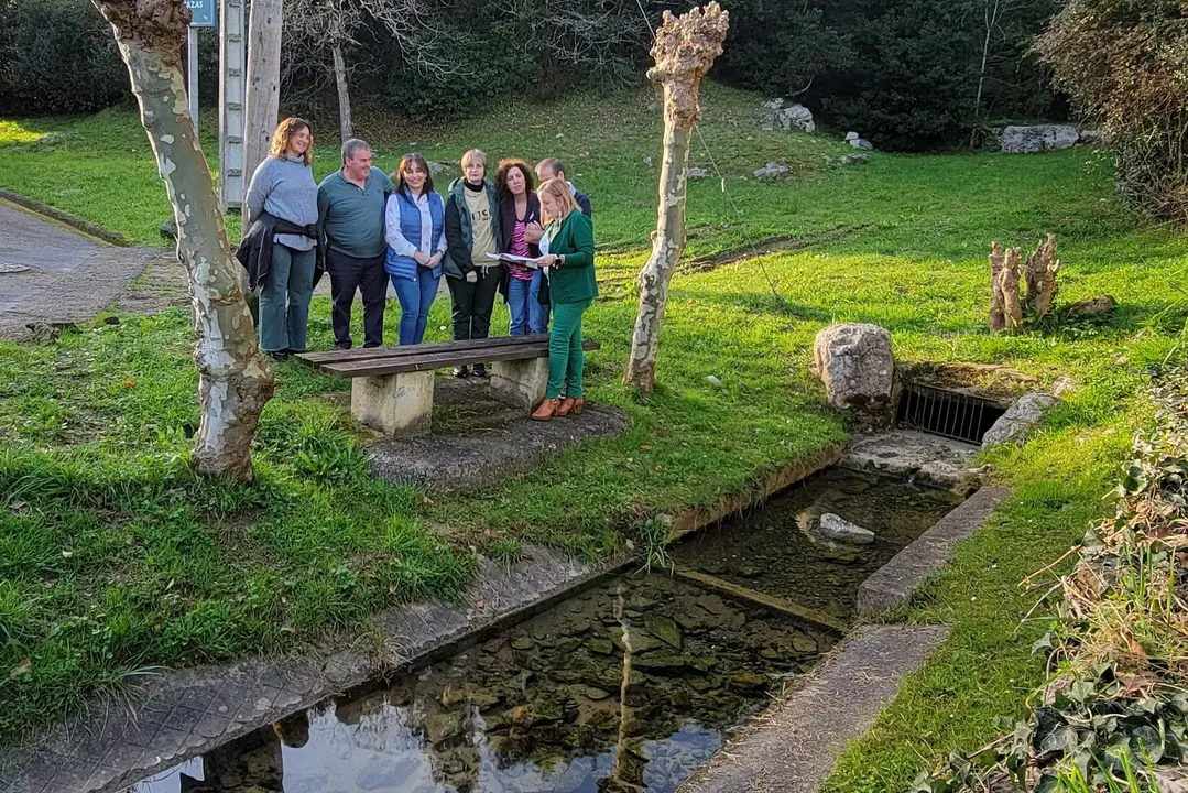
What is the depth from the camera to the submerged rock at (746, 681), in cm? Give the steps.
Edges: (729, 681), (768, 682)
Actual span across the line of sight ~ 18.9 cm
Span in the image = sqrt((768 - 729)**2 + (682 - 681)**2) = 39 px
Focal length ~ 950 px
Distance = focal length * actual span / span in the image = 950 * 18.9 / 39 = 460.4 cm
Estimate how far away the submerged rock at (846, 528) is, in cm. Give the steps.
Edges: (819, 520), (874, 540)
Actual span across the line of sight ~ 40.0 cm
Span in the image = sqrt((874 - 819)**2 + (540 - 520)**2) = 59 px
Distance = focal length * actual span / span in the image = 950 * 40.0 / 59 = 644.1 cm
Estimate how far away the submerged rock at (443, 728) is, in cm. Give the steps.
Edges: (424, 728), (462, 728)
Actual span across the line of sight ~ 16.8 cm
Span in the image = 462 - 424 = 38 px
Distance = focal length * actual span / span in the image = 950 * 16.8 / 38 = 420.0 cm
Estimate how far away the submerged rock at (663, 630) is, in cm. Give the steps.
Edges: (644, 617), (681, 640)
Actual span across the line of sight ~ 23.5 cm
Span in the image = sqrt((681 - 644)**2 + (640 - 617)**2) = 44 px
Distance = focal length * actual span / span in the image = 950 * 23.5 / 44 = 507.4 cm
